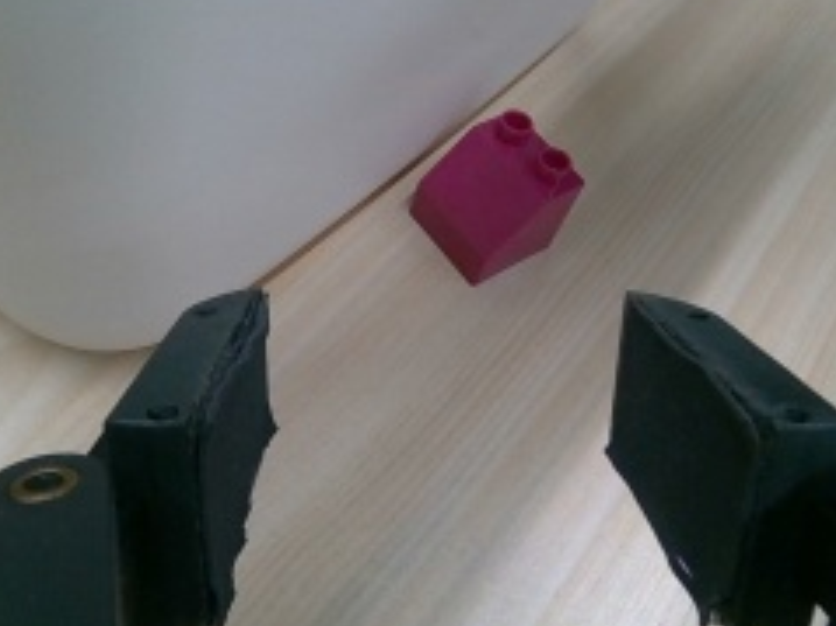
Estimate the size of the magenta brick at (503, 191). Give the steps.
Actual span ≈ 4.3 cm
Edge pixels: (438, 247), (555, 148)
Span in pixels = sqrt((555 - 438)^2 + (247 - 148)^2) = 153 px
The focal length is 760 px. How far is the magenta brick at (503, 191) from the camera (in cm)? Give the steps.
Depth = focal length * actual span / span in pixels = 760 * 4.3 / 153 = 21.4 cm
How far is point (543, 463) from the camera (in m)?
0.192
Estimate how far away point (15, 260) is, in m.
0.147
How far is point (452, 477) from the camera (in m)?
0.186
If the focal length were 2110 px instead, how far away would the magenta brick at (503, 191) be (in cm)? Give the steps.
Depth = focal length * actual span / span in pixels = 2110 * 4.3 / 153 = 59.3 cm
